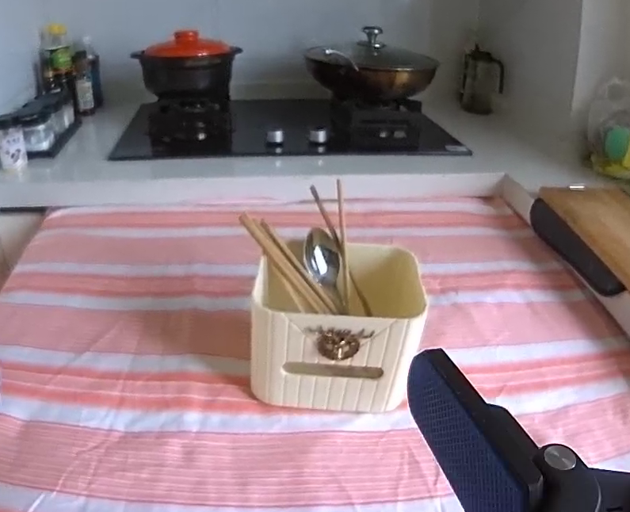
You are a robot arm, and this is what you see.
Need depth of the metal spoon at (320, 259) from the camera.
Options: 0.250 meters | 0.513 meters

0.513 meters

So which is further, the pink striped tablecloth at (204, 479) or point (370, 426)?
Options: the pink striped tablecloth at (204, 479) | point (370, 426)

point (370, 426)

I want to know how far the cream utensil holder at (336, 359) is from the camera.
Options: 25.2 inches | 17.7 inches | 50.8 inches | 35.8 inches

17.7 inches

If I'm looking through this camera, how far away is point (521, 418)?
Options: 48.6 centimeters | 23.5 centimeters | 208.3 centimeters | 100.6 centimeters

48.6 centimeters

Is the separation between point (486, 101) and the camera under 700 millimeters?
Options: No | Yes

No

